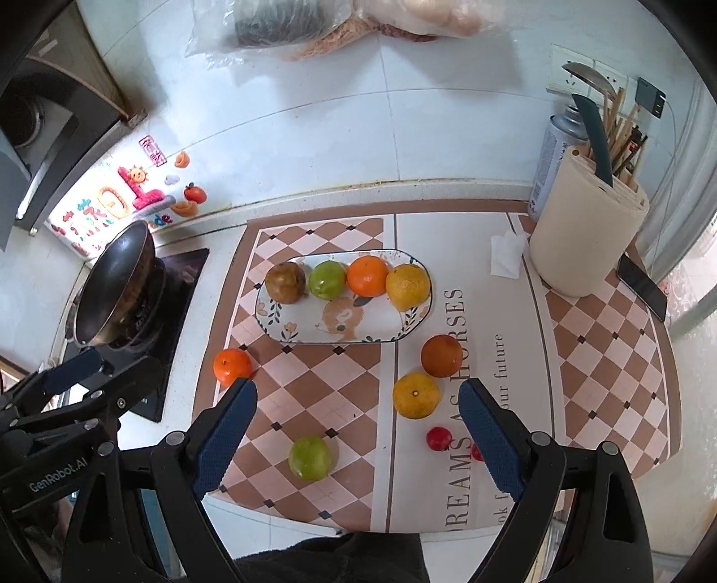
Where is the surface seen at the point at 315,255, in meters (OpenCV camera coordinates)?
(-0.070, -0.083, 0.458)

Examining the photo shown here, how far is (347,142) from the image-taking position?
16.54 inches

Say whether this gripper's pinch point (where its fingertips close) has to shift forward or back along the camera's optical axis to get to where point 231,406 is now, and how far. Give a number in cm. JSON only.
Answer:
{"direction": "back", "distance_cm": 3.9}

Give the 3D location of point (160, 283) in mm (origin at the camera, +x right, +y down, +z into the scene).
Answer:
(-412, -44, 474)

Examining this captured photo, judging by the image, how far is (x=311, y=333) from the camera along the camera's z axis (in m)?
0.41

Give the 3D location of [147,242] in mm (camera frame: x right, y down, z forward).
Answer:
(-402, -119, 411)

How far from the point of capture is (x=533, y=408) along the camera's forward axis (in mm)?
301

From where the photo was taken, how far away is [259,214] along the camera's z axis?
563mm

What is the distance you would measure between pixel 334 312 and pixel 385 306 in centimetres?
7.8

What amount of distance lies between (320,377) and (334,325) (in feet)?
0.27

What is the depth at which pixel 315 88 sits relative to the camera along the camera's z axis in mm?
326

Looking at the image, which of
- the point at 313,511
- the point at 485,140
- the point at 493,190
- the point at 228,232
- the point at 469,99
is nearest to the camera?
the point at 313,511

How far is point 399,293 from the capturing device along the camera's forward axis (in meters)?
0.36

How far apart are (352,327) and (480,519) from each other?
330 mm

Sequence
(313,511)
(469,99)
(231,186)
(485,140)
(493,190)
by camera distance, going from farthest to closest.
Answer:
1. (231,186)
2. (493,190)
3. (485,140)
4. (469,99)
5. (313,511)

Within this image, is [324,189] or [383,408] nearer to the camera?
[383,408]

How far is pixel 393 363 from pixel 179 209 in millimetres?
607

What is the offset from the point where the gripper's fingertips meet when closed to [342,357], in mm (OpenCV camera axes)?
(-22, 40, 265)

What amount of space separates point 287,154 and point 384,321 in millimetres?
344

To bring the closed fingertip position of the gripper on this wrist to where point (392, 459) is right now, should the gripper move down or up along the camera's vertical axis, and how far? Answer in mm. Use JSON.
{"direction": "down", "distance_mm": 162}

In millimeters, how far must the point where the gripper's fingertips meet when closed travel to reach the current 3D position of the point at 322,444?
231

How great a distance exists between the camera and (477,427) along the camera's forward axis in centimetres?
9.2

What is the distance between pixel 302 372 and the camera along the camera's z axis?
0.39 m

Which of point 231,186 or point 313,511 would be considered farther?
point 231,186

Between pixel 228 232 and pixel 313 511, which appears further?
pixel 228 232

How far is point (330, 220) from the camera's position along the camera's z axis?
1.748 feet

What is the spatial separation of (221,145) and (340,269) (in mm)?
335
